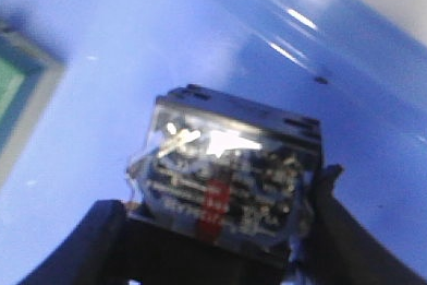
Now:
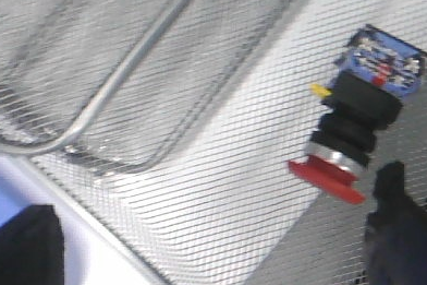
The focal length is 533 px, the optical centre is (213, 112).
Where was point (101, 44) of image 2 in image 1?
out of view
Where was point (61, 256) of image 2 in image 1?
on the gripper
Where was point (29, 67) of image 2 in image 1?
out of view
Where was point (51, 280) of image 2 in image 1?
on the gripper
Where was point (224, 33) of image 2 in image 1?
out of view
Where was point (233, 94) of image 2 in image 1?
out of view
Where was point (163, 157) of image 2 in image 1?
out of view
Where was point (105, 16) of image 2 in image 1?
out of view
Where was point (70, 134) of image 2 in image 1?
out of view
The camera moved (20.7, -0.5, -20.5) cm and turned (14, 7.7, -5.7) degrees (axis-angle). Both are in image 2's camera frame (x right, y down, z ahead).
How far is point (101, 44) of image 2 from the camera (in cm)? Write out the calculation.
In image 1: out of view, so can't triangulate
Depth by eye ~ 37.4 cm
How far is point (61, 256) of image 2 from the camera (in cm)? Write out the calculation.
In image 1: it moves with the camera, so can't triangulate
Depth by eye ~ 11.2 cm
